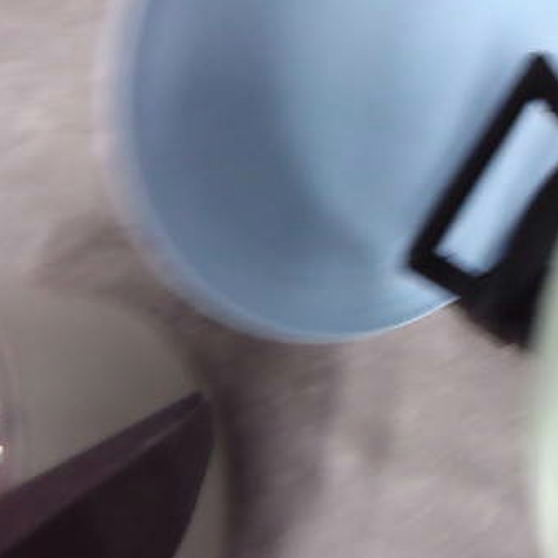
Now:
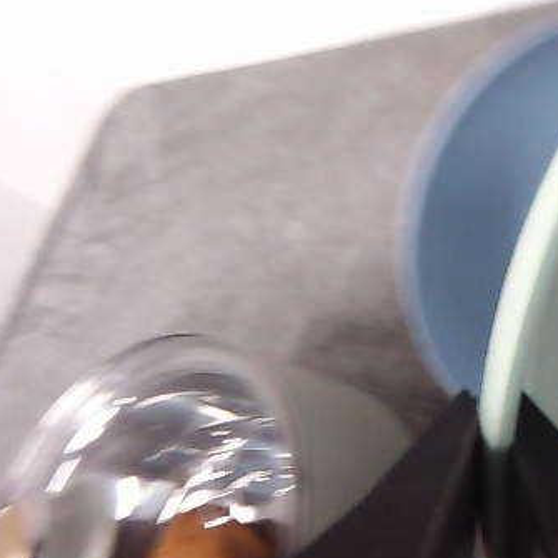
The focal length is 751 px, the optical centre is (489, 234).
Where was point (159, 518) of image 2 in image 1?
out of view
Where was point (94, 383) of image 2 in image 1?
out of view
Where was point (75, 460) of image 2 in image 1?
out of view
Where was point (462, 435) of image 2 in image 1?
on the gripper
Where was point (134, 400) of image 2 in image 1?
out of view
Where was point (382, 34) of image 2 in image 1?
out of view
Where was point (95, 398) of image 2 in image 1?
out of view
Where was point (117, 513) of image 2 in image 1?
out of view
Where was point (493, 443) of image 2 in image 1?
on the gripper
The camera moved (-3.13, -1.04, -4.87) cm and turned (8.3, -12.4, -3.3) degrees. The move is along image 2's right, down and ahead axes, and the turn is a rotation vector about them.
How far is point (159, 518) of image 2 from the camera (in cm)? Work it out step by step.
Match in image 1: out of view, so can't triangulate
Depth by eye ≈ 43.8 cm
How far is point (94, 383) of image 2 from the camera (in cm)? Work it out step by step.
Match in image 1: out of view, so can't triangulate
Depth by eye ≈ 43.3 cm
